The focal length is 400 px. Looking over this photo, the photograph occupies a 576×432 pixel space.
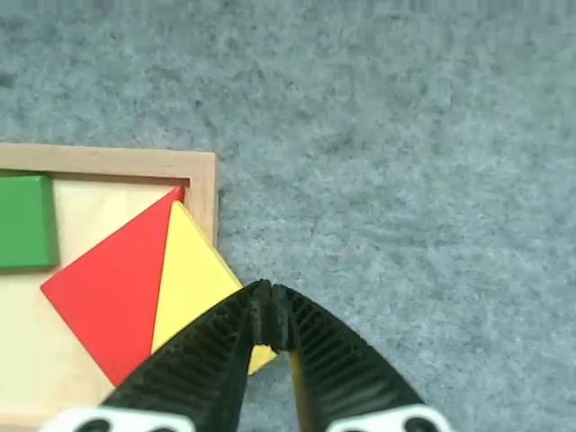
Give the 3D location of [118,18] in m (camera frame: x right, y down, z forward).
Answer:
(-0.071, -0.078, 0.160)

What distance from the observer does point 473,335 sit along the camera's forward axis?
16.8 centimetres

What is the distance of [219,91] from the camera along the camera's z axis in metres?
0.162

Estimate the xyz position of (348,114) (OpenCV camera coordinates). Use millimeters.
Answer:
(20, -41, 163)

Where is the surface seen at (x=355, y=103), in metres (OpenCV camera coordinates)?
(0.023, -0.045, 0.163)

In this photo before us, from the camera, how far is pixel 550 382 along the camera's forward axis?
16.9 centimetres

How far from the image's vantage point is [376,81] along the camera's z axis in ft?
0.532

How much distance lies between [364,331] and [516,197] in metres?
0.083

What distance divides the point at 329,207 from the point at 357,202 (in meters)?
0.012

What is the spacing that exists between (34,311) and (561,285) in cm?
21.5

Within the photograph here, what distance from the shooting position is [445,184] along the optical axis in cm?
16.5

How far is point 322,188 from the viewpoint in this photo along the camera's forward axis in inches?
6.49

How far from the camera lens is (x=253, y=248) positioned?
16.6 centimetres

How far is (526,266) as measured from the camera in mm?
167

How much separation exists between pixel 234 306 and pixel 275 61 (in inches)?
3.94

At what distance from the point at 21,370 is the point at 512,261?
0.208m

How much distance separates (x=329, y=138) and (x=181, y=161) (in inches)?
2.32

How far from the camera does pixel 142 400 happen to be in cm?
7.8
